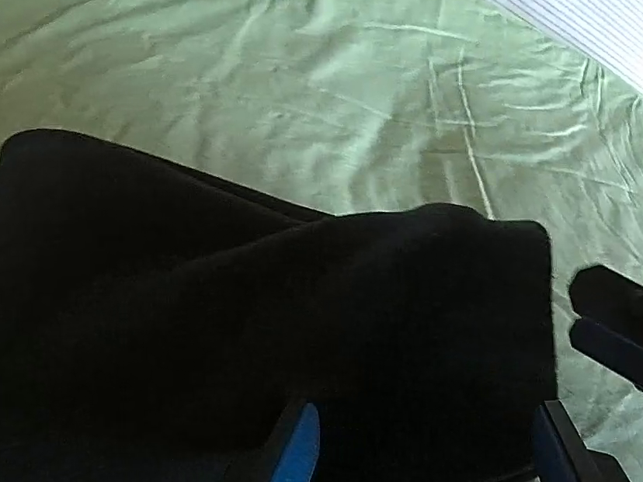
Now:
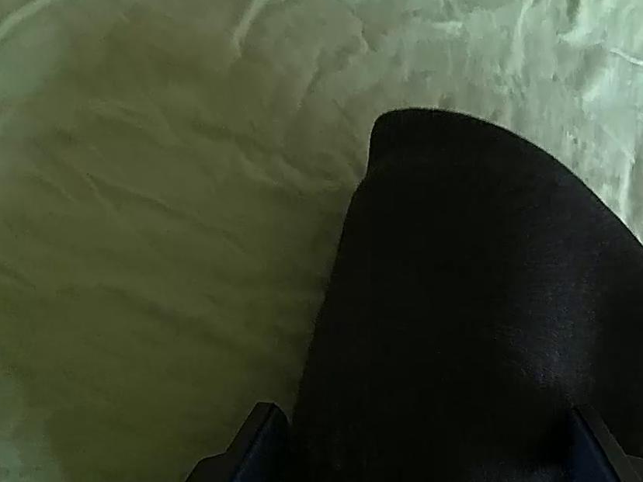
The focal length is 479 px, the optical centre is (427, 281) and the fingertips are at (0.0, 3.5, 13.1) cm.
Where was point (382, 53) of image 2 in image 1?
[73, 107]
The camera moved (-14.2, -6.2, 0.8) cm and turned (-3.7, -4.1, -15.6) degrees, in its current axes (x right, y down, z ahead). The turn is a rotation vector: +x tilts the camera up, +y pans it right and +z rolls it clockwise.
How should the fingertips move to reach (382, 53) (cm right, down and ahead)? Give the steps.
In image 1: (73, 107)
Lens distortion: too large to triangulate
Depth by eye ≈ 22.0 cm
Right of the camera ≈ -2.2 cm
Down from the camera ≈ -11.4 cm
Offset = (right, down, depth) − fingertips = (-2.2, -11.4, 22.0) − (0.0, 3.5, 13.1) = (-2.2, -14.9, 8.9) cm
Between the fingers? no
